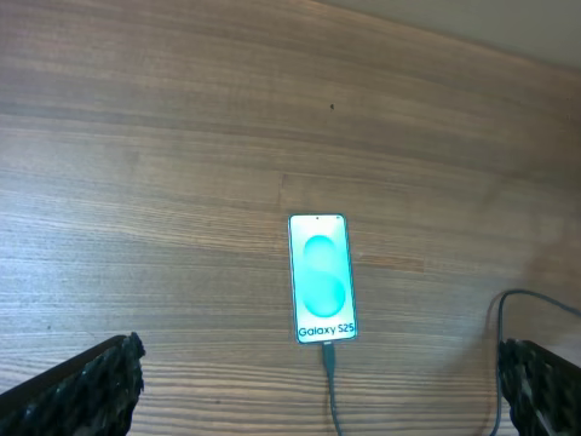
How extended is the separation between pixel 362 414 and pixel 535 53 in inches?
24.89

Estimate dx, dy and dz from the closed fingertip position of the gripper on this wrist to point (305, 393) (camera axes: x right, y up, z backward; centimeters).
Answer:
(0.9, -15.2, -32.0)

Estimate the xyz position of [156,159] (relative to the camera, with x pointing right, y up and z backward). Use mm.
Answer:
(-150, 66, -459)

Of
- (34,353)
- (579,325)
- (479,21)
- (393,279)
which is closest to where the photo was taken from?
(34,353)

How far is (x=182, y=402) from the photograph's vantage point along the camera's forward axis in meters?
0.393

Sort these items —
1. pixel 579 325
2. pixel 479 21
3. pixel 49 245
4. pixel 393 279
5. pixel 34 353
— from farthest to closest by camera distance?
pixel 479 21 > pixel 579 325 > pixel 393 279 > pixel 49 245 > pixel 34 353

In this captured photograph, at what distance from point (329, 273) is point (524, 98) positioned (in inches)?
17.52

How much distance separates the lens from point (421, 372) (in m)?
0.443

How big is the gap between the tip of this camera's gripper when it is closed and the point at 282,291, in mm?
350

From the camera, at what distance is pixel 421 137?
53.8 centimetres

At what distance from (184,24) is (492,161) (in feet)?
1.518

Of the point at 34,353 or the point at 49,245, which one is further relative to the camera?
the point at 49,245

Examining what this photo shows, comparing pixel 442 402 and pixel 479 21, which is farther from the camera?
pixel 479 21

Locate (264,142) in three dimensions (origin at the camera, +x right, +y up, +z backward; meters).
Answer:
(-0.031, 0.093, -0.490)

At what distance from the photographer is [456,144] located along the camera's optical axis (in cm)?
54.7

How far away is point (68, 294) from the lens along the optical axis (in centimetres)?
40.3

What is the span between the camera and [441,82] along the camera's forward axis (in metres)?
0.573

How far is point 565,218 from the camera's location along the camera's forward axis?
21.55 inches

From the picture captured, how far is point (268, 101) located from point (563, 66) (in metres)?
0.536

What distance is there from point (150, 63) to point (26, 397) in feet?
1.619

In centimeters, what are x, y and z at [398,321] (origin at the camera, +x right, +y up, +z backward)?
(12.9, -12.3, -45.5)

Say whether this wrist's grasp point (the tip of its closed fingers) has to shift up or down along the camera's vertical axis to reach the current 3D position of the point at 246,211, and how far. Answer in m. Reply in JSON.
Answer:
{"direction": "up", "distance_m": 0.042}

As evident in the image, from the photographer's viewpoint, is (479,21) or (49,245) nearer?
(49,245)

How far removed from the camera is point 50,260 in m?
0.409

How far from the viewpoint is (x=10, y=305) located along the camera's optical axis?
392 mm

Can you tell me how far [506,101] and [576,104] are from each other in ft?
0.486

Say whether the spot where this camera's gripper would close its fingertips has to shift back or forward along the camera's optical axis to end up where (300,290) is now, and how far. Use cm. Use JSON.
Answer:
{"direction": "forward", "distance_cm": 34.8}
